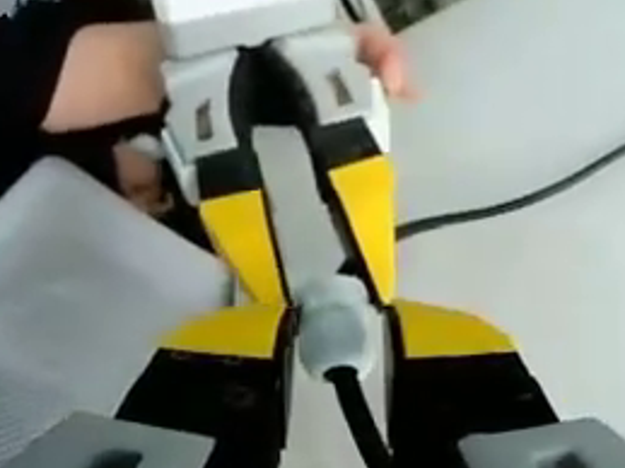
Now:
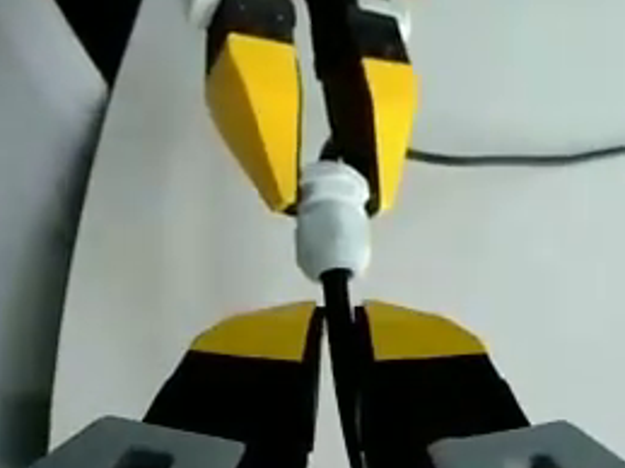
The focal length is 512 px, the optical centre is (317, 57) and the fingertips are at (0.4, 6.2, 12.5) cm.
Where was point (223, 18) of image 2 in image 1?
[204, 190]
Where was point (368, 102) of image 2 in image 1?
[343, 210]
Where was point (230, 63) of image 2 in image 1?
[208, 228]
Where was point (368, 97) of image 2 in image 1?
[342, 205]
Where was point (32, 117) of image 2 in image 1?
[159, 313]
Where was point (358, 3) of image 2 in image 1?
[320, 122]
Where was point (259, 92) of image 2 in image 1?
[237, 239]
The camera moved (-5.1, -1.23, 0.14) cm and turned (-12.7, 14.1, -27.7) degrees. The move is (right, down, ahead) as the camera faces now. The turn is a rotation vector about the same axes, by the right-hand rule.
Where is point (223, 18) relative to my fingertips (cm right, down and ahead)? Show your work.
Match in image 1: (204, 190)
Lens distortion: small
Without the rotation = (204, 190) rotated by (12.7, -14.1, 27.7) degrees = (43, -19)
Shift in x = 43 - 223 = -180 px
Pixels from centre = 43 - 317 = -274 px
Depth = (focal length * move right - pixels from centre * move ahead) / shift = (512 * (-5.1) - (-274) * 0.14) / (-180) = (-2611.2 - (-38.36)) / (-180) = -2572.84 / (-180) = 14.3 cm
Right of the camera = (x - centre x) * depth / focal length = (223 - 317) * 14.3 / 512 = -2.6 cm
Down from the camera = (y - centre y) * depth / focal length = (18 - 57) * 14.3 / 512 = -1.1 cm
From the fingertips = (right, down, depth) - fingertips = (-2.6, -1.1, 14.3) - (0.4, 6.2, 12.5) = (-3.0, -7.3, 1.8) cm
Between the fingers? no
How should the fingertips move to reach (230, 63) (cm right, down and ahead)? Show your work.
Match in image 1: (208, 228)
Lens distortion: small
Without the rotation = (208, 228) rotated by (12.7, -14.1, 27.7) degrees = (31, 19)
Shift in x = 31 - 230 = -199 px
Pixels from centre = 31 - 317 = -286 px
Depth = (focal length * move right - pixels from centre * move ahead) / shift = (512 * (-5.1) - (-286) * 0.14) / (-199) = (-2611.2 - (-40.04)) / (-199) = -2571.16 / (-199) = 12.9 cm
Right of the camera = (x - centre x) * depth / focal length = (230 - 317) * 12.9 / 512 = -2.2 cm
Down from the camera = (y - centre y) * depth / focal length = (63 - 57) * 12.9 / 512 = 0.2 cm
From the fingertips = (right, down, depth) - fingertips = (-2.2, 0.2, 12.9) - (0.4, 6.2, 12.5) = (-2.6, -6.0, 0.4) cm
Between the fingers? no
